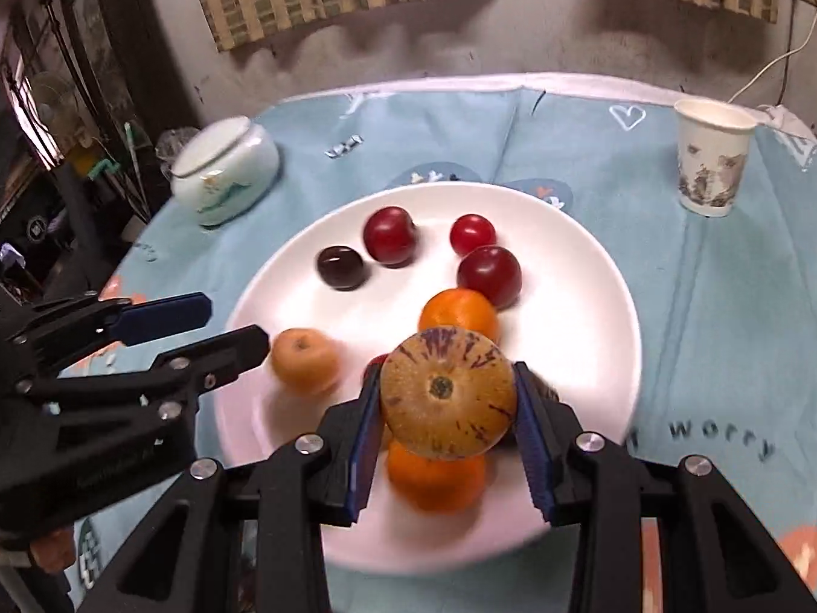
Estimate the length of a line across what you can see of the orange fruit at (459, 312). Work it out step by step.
Actual size ≈ 3.9 cm
Opposite edges: (424, 307), (498, 319)
Size in the image = √((498 - 424)² + (319 - 307)²) = 75 px
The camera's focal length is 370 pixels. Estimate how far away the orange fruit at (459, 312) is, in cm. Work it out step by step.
Distance = focal length × actual size / size in the image = 370 × 3.9 / 75 = 19.2 cm
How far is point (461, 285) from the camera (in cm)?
22.0
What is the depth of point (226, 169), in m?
0.321
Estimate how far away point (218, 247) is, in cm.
32.7
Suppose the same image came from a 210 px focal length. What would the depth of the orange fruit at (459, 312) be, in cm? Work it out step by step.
Distance = focal length × actual size / size in the image = 210 × 3.9 / 75 = 10.9 cm
